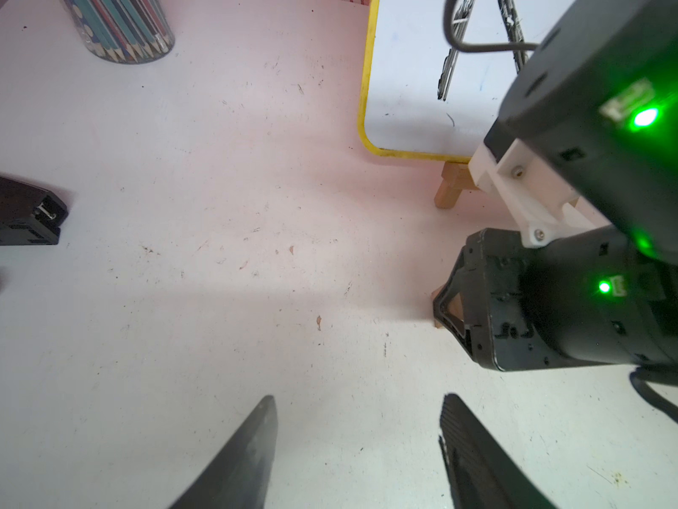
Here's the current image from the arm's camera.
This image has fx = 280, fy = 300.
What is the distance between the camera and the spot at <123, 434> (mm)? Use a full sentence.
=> From the lens, the spot at <123, 434> is about 180 millimeters away.
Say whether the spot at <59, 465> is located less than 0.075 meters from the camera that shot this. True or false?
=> False.
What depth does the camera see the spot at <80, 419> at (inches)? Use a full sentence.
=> The estimated depth of the spot at <80, 419> from the camera is 7.1 inches.
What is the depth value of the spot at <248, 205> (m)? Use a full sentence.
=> From the viewpoint of this photo, the spot at <248, 205> is 0.255 meters away.
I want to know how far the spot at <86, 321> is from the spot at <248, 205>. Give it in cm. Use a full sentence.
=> Measured in 3D, the distance from the spot at <86, 321> to the spot at <248, 205> is 13.2 centimeters.
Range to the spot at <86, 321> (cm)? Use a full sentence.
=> In camera coordinates, the spot at <86, 321> has a depth of 20.2 centimeters.
